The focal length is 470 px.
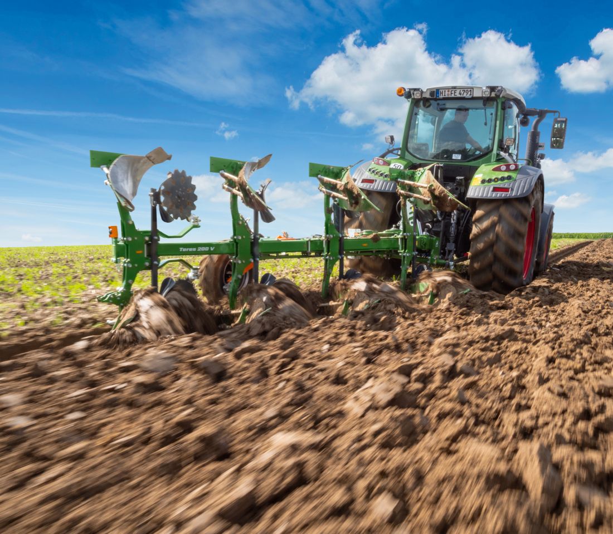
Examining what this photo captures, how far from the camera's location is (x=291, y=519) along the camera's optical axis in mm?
1402

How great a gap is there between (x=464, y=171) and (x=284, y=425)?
5563 millimetres

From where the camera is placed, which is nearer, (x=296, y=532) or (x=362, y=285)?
(x=296, y=532)

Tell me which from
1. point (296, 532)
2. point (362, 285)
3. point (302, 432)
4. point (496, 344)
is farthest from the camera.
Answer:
point (362, 285)

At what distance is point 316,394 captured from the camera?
7.50 feet

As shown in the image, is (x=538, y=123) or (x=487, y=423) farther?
(x=538, y=123)

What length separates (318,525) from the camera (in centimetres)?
138

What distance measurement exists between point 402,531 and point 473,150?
6.09 metres

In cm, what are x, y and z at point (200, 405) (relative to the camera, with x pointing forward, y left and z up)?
(216, 49, -64)

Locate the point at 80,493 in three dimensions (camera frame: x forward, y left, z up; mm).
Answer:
(1543, 742, -745)

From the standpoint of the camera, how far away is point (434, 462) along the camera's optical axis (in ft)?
5.61

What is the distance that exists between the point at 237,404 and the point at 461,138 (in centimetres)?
569

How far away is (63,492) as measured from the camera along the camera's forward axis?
1.54m

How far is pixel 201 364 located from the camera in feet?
8.46

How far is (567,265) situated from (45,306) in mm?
9152

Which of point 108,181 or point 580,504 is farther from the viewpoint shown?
point 108,181

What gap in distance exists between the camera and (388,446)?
1809 mm

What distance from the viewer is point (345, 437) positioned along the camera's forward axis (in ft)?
6.14

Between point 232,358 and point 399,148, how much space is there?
5.18m

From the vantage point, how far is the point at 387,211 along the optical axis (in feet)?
21.4

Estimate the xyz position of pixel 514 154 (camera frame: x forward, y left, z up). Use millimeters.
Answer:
(7023, -3103, 1683)

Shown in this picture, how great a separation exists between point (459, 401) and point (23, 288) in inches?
220

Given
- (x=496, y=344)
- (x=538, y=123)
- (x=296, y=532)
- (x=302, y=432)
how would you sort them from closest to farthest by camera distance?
1. (x=296, y=532)
2. (x=302, y=432)
3. (x=496, y=344)
4. (x=538, y=123)
